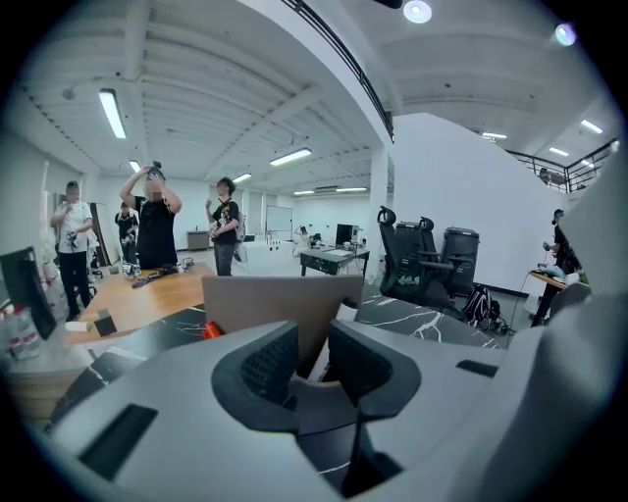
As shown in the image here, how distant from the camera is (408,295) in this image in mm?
1101

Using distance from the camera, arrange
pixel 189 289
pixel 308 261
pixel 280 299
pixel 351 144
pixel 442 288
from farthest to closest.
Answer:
pixel 351 144 > pixel 308 261 > pixel 442 288 > pixel 189 289 > pixel 280 299

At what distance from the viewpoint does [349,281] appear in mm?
161

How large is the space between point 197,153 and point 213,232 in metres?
2.980

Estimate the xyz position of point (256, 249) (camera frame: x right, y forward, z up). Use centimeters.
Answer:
(-147.6, 371.1, -0.3)

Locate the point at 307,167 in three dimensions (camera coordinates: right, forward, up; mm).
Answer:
(-177, 4151, 2495)

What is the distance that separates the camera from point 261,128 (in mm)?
2056

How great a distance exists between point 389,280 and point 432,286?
48.4cm

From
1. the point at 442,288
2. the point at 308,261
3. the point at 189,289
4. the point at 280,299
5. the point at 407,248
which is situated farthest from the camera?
the point at 407,248

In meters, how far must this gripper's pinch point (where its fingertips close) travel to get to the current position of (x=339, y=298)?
0.054

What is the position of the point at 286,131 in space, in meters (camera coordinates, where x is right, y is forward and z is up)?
(-0.537, 2.438, 2.309)

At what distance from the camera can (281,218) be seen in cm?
583.4

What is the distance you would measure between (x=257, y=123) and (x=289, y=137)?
0.783 metres

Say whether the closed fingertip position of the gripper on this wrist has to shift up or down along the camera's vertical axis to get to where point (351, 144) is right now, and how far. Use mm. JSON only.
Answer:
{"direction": "up", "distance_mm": 2371}

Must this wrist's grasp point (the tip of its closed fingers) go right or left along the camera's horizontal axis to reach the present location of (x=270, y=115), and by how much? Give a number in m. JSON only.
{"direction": "left", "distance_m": 0.693}

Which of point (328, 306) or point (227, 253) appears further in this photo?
point (227, 253)

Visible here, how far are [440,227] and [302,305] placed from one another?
3.647 m

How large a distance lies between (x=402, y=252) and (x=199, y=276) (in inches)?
111.32

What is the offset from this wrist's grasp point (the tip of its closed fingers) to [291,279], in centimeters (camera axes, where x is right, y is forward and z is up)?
(-3.0, 4.0, 2.2)

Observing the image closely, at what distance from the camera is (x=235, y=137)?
8.238 ft

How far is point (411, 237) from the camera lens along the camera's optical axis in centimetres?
220.9

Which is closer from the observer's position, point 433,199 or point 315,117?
point 315,117

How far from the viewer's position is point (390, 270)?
124.5cm

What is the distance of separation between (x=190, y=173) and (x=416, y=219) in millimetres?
6742

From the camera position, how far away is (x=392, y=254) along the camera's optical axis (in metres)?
1.132

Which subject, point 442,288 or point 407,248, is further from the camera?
point 407,248

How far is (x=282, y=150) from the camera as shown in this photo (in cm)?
325.2
